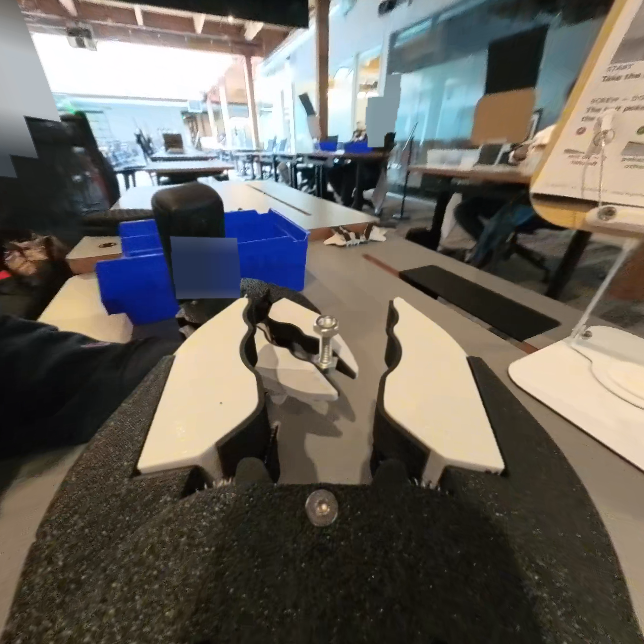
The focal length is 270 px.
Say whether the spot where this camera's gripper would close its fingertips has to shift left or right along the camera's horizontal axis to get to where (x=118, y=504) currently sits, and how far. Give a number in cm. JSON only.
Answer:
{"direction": "left", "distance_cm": 3.9}

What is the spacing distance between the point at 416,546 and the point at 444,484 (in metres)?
0.021

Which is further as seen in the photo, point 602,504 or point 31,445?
point 31,445

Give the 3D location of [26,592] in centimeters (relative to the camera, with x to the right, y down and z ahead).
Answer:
(-4.6, 4.2, 4.2)

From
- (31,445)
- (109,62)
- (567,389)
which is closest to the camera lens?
(31,445)

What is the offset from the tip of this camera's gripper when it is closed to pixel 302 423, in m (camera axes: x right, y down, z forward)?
(-0.018, 0.106, 0.109)

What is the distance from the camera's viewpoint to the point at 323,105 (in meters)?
4.647

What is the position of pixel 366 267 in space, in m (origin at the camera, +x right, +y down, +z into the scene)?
(0.093, -0.115, 0.572)

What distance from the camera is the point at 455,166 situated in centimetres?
190.5

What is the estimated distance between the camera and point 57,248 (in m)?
0.906

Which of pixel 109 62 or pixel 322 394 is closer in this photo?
pixel 322 394

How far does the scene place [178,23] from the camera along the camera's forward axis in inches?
194.17

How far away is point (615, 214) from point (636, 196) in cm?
2.4

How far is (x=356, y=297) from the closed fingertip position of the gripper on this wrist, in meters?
0.325

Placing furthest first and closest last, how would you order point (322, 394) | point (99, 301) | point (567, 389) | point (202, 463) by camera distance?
point (99, 301) → point (567, 389) → point (322, 394) → point (202, 463)

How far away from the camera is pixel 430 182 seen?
6.526 ft

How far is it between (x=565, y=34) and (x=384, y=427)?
4927 millimetres

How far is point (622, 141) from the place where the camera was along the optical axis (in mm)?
238

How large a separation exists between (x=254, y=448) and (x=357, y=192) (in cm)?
374.8

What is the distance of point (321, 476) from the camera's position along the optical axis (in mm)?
212

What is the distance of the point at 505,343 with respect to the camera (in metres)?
0.354

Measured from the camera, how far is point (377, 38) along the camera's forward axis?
4703mm

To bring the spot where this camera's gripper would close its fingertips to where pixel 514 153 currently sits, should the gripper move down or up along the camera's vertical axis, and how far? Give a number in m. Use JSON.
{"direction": "up", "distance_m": 0.991}

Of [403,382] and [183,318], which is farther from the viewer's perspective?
[183,318]

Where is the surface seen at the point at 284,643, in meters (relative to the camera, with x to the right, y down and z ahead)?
(-0.005, 0.042, 0.035)

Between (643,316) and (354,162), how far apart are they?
301.4 cm
